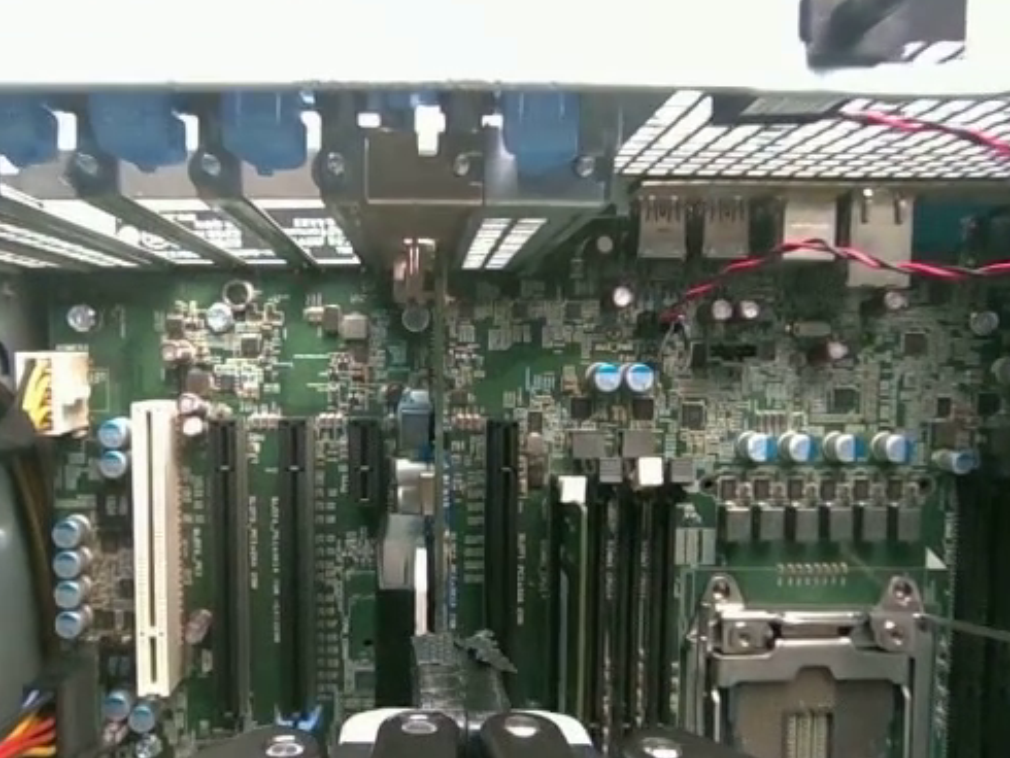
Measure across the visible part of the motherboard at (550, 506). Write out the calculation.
Real size: about 27.4 cm
Opposite edges: (59, 483), (959, 526)
Apparent size = sqrt((959 - 59)^2 + (526 - 483)^2) = 901 px
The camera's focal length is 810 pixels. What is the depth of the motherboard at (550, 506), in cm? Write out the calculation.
Distance from the camera = focal length * real size / apparent size = 810 * 27.4 / 901 = 24.6 cm
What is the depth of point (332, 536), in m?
0.246
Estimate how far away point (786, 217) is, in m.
0.212
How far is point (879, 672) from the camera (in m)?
0.244
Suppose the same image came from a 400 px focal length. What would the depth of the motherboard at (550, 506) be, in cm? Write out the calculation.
Distance from the camera = focal length * real size / apparent size = 400 * 27.4 / 901 = 12.2 cm
